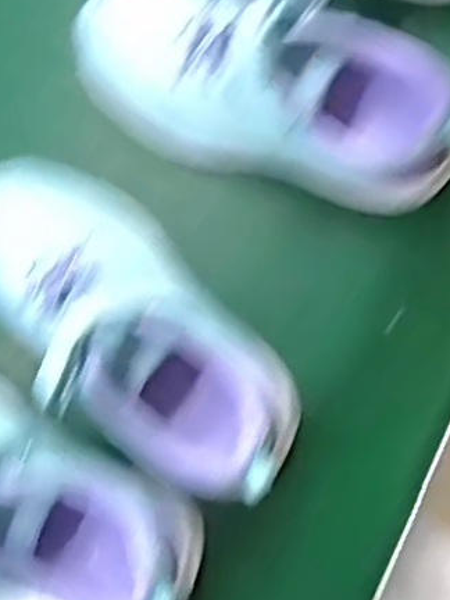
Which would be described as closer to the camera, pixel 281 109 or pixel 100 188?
pixel 281 109

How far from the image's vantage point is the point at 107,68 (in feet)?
1.63

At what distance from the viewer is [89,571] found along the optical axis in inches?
17.90

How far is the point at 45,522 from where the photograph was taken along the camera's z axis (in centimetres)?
44.6

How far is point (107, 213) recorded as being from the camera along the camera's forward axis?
19.84 inches

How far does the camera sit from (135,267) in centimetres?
49.4

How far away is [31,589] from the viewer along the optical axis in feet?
1.49

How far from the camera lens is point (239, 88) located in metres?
0.44

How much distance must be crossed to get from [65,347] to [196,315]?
9.2 cm

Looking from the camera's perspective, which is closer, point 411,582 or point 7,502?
point 7,502

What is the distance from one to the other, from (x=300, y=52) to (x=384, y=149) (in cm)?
7.2

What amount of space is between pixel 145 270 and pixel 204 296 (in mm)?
39

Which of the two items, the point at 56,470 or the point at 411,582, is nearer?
the point at 56,470

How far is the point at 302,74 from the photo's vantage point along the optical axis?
44.0 centimetres

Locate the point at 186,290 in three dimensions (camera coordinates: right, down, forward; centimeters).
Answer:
(-2.3, -0.6, 49.0)

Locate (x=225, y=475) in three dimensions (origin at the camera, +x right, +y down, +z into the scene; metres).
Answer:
(0.001, 0.091, 0.425)

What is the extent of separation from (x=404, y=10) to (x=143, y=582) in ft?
1.24

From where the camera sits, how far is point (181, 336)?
43.2cm

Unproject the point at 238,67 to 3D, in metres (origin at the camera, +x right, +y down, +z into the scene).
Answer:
(0.007, -0.126, 0.435)

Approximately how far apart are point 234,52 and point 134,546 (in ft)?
0.88

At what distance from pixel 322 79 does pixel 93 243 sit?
6.58 inches
